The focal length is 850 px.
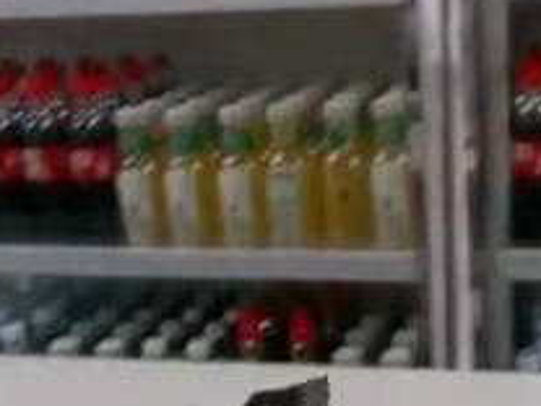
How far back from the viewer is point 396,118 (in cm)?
111.5

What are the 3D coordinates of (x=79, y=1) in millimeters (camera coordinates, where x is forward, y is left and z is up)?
(1239, 247, 272)

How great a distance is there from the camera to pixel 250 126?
3.938 feet

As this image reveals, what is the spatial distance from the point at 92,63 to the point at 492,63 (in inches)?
25.47

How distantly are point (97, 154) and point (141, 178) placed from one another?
7.4 centimetres

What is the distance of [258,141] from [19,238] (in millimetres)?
387

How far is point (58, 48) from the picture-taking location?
1623mm

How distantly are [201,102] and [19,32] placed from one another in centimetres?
53.0

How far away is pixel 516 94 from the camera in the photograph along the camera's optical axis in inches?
40.95

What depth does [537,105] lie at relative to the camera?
102.7 centimetres

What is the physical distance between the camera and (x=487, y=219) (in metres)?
1.06

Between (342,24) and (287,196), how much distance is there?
38.7 centimetres

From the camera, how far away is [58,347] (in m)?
1.36

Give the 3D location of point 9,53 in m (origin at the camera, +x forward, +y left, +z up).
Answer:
(1.672, 0.449, 0.267)

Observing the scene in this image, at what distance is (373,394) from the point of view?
57.1cm

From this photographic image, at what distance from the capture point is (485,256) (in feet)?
3.46

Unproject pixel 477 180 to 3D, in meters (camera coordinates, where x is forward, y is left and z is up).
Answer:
(1.038, -0.256, 0.028)
